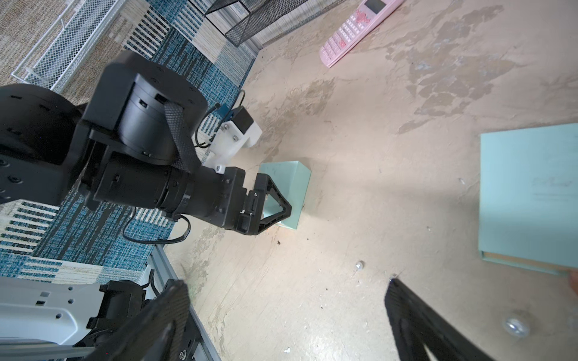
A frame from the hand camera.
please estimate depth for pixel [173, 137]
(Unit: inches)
6.6 in

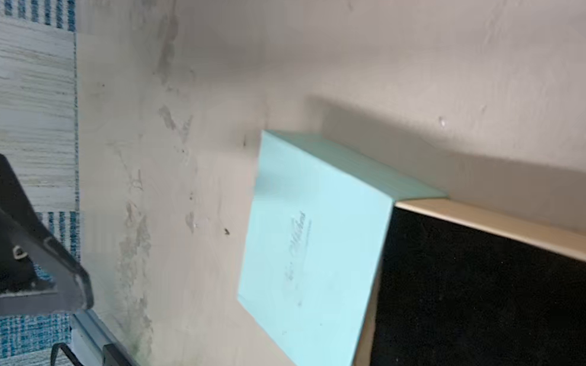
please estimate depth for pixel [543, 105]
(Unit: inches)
5.1 in

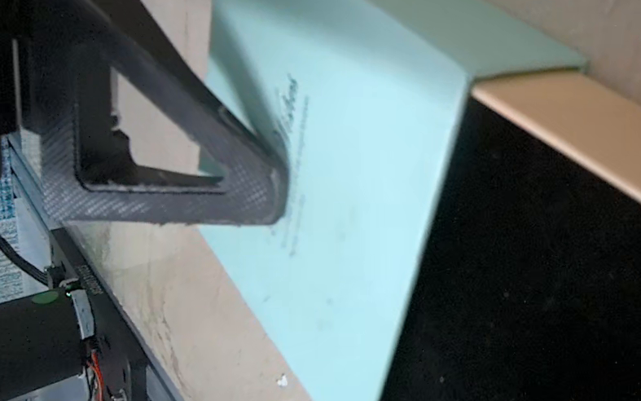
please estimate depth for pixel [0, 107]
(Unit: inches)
7.1 in

